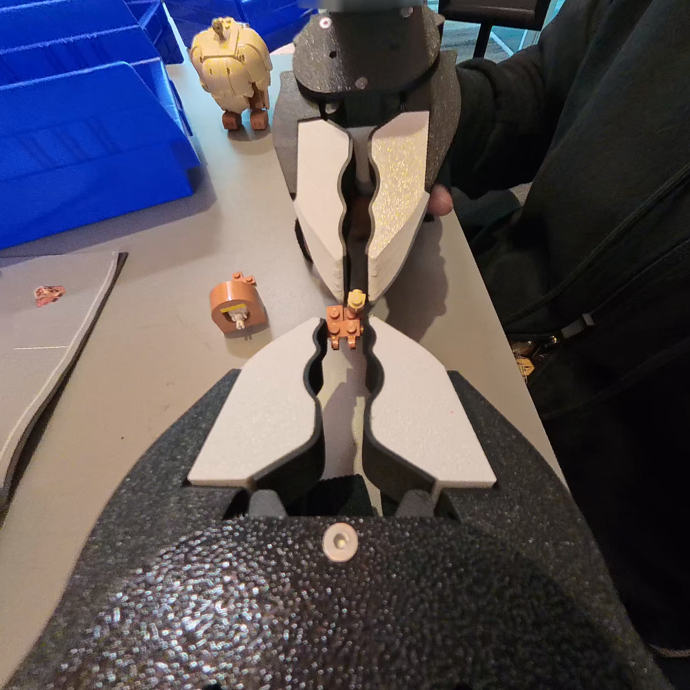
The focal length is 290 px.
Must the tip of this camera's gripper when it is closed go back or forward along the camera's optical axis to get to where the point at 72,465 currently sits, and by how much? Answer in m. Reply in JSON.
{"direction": "forward", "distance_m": 0.024}

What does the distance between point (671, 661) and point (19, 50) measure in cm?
76.0

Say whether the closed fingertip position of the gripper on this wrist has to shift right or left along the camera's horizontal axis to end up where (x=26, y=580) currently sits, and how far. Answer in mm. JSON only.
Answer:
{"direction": "left", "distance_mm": 155}

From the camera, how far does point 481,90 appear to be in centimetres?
24.0

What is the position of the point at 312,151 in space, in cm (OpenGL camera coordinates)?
(-1.6, 9.6, -14.4)

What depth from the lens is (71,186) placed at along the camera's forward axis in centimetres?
24.2

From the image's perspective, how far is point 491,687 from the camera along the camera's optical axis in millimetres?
36

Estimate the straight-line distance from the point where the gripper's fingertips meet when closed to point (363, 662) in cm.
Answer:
11.8

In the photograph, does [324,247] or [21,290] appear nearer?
[324,247]

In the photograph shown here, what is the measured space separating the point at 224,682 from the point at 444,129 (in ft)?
0.600

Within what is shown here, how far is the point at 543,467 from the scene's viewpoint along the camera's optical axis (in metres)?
0.065

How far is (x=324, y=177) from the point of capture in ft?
0.463

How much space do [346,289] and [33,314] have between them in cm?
25.1

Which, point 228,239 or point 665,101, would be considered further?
point 228,239

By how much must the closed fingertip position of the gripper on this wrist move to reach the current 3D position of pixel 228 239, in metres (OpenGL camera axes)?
(-0.103, 0.083, -0.113)

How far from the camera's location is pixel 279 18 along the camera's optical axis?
587mm

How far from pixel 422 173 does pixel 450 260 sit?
0.362 feet

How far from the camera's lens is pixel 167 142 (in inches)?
9.53

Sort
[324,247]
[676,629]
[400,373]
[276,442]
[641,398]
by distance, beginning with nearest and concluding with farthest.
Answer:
1. [276,442]
2. [400,373]
3. [324,247]
4. [641,398]
5. [676,629]

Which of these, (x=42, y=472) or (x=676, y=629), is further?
(x=676, y=629)

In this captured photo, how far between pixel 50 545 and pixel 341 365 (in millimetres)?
178

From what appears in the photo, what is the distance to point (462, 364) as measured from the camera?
0.187 metres

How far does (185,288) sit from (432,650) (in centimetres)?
25.1

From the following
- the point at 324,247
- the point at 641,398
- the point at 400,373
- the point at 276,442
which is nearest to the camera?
the point at 276,442

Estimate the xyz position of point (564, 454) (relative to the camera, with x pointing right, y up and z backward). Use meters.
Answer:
(0.157, -0.079, -0.208)

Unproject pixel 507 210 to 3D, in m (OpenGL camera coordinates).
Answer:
(0.218, 0.181, -0.388)

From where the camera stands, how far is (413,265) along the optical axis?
231 millimetres
